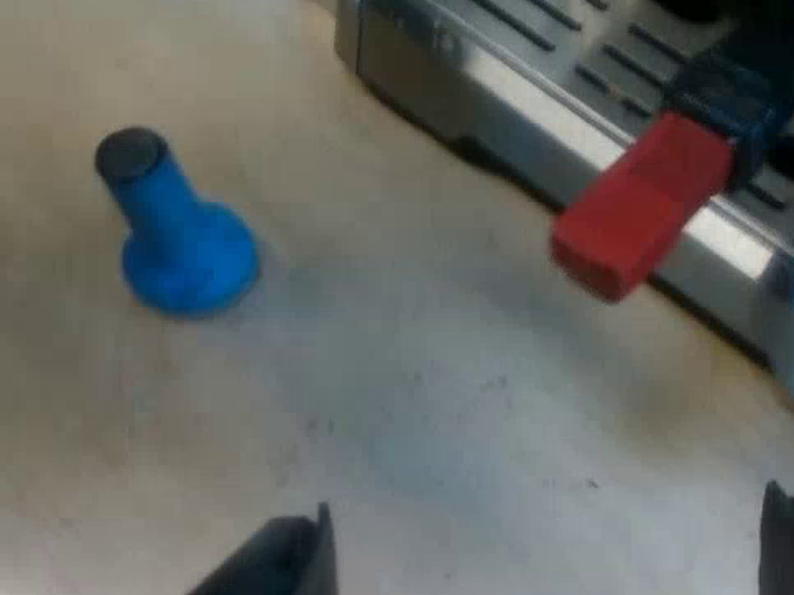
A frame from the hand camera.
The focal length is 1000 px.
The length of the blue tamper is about 7.3 centimetres.
